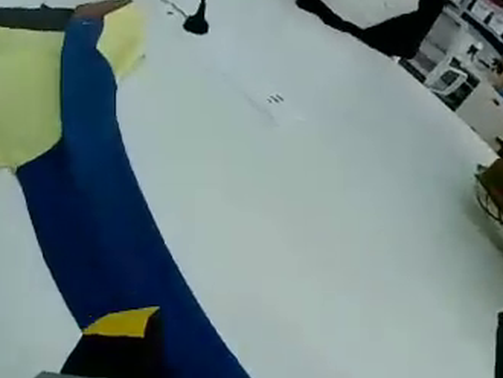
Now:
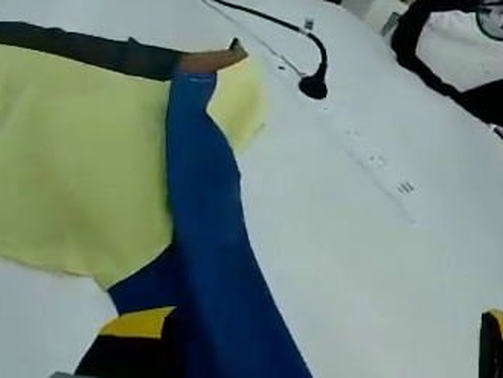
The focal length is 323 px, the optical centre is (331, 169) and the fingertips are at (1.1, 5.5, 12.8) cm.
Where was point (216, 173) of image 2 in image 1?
[97, 88]
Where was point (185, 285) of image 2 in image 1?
[69, 167]
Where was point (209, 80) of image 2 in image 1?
[96, 23]
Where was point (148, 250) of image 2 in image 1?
[45, 143]
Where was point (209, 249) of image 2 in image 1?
[89, 144]
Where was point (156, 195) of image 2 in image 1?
[51, 109]
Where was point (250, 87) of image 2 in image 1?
[133, 27]
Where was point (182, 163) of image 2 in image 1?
[72, 84]
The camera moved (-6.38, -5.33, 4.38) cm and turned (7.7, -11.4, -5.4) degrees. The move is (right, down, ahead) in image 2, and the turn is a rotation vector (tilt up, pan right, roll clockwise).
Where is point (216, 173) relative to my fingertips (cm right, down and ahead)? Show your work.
Match in image 1: (97, 88)
Lens distortion: too large to triangulate
Depth: about 20.7 cm
Right of the camera: about -7.8 cm
Down from the camera: about 0.2 cm
From the fingertips = (right, down, depth) - fingertips = (-7.8, 0.2, 20.7) - (1.1, 5.5, 12.8) = (-8.9, -5.3, 7.9) cm
Is that point where the fingertips would close? no
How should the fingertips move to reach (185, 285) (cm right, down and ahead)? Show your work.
Match in image 1: (69, 167)
Lens distortion: too large to triangulate
Depth: about 15.0 cm
Right of the camera: about -7.8 cm
Down from the camera: about 6.1 cm
From the fingertips = (right, down, depth) - fingertips = (-7.8, 6.1, 15.0) - (1.1, 5.5, 12.8) = (-8.9, 0.6, 2.2) cm
Is that point where the fingertips would close? no
